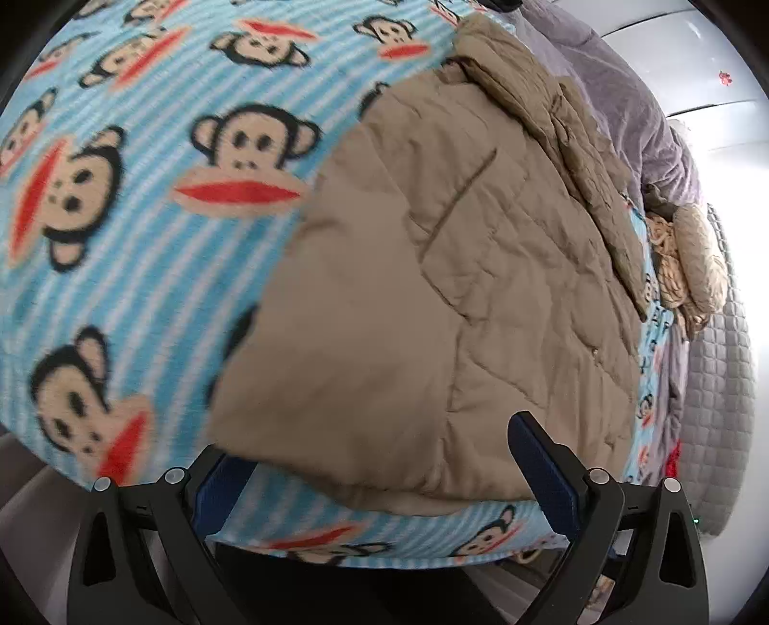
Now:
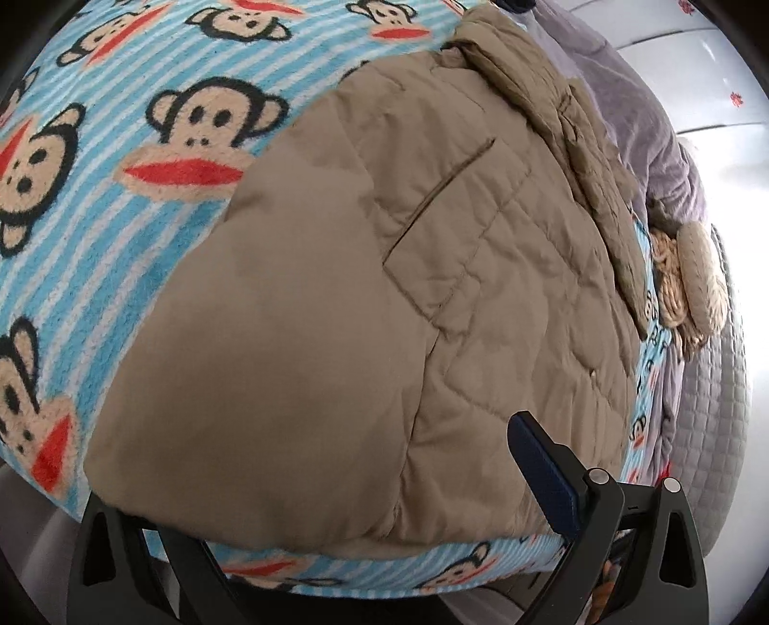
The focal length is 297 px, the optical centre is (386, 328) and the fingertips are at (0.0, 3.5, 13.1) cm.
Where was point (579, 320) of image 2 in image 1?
[579, 304]
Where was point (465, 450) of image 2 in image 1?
[492, 414]
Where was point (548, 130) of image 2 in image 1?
[542, 134]
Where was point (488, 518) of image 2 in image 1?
[514, 475]
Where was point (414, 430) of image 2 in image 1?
[450, 398]
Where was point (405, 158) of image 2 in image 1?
[428, 177]
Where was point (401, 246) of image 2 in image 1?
[430, 251]
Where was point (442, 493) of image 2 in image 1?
[476, 451]
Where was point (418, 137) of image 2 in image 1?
[436, 158]
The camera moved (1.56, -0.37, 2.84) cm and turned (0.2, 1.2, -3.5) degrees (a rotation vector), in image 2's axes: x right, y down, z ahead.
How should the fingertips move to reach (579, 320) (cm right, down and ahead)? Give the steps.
Same point in image 1: (579, 304)
Lens distortion: too large to triangulate
Depth ≈ 19.1 cm
Right of the camera ≈ 14.6 cm
Down from the camera ≈ -0.6 cm
From the fingertips = (right, down, depth) - fingertips = (14.6, -0.6, 19.1) - (0.0, 3.5, 13.1) = (14.6, -4.1, 6.0) cm
Would the fingertips close on that exact spot? no
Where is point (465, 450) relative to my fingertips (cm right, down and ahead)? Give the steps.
Same point in image 1: (492, 414)
Lens distortion: small
With the camera's turn undone = (492, 414) rotated by (-0.2, -1.2, 3.5) degrees = (480, 421)
Parallax in y = 421 - 450 = -29 px
Pixels from centre = 421 - 328 = 93 px
Depth = (focal length * move down - pixels from centre * move ahead) / parallax = (297 * (-0.37) - 93 * 2.84) / (-29) = (-109.89 - 264.12) / (-29) = -374.01 / (-29) = 12.9 cm
Right of the camera ≈ 3.8 cm
Down from the camera ≈ 5.8 cm
From the fingertips = (right, down, depth) - fingertips = (3.8, 5.8, 12.9) - (0.0, 3.5, 13.1) = (3.8, 2.3, -0.2) cm
Would the fingertips close on that exact spot? no
